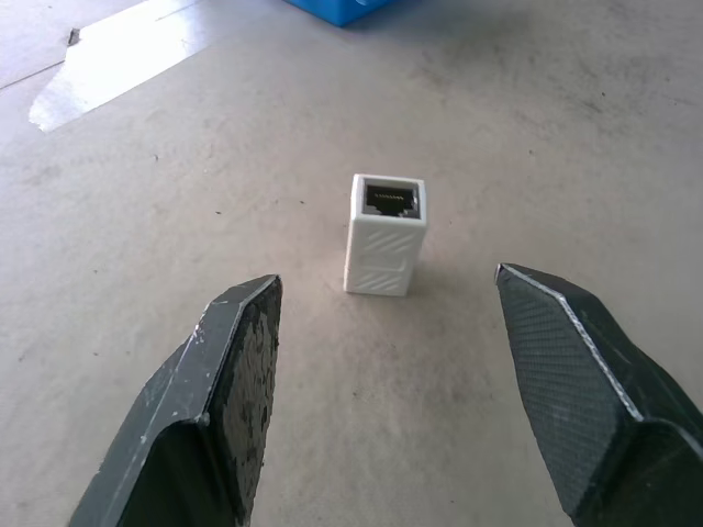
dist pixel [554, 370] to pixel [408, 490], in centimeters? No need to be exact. 5 centimeters
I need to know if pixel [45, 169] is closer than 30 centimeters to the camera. yes
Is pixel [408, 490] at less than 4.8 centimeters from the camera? no
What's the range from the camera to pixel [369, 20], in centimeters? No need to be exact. 23 centimeters
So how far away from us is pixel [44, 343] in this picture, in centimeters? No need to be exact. 12 centimeters
